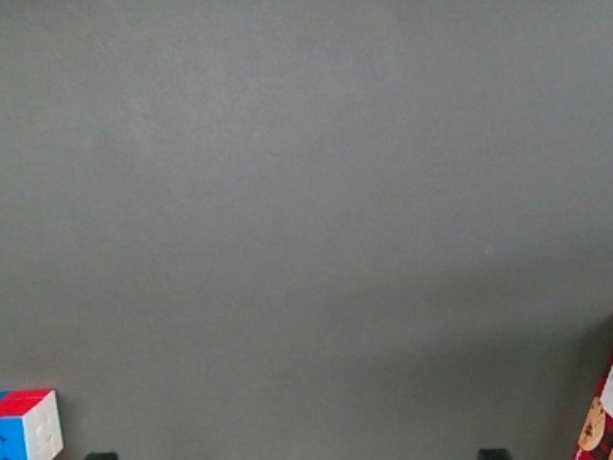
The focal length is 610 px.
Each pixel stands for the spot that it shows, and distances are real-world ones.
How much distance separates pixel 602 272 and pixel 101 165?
1.378 feet

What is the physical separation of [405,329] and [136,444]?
9.94 inches

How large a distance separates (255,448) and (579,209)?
13.36 inches

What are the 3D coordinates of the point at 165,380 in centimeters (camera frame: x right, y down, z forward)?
(-11.9, 12.8, 52.1)

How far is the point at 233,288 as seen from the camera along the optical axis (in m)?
0.509

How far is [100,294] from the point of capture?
0.515 m

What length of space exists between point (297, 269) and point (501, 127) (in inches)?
7.87

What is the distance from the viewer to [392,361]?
20.14 inches

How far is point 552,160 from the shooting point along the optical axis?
1.595 ft

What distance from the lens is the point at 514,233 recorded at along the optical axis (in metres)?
0.495

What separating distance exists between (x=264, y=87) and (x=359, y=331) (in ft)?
0.695

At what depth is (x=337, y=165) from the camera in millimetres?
493

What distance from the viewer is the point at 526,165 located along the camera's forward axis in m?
0.487

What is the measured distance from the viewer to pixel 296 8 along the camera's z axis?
0.482m

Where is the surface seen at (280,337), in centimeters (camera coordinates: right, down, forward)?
(-2.1, 9.0, 51.3)

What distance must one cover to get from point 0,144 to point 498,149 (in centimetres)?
39.9

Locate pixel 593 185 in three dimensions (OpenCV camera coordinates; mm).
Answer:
(233, -36, 487)

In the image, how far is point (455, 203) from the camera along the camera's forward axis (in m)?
0.493
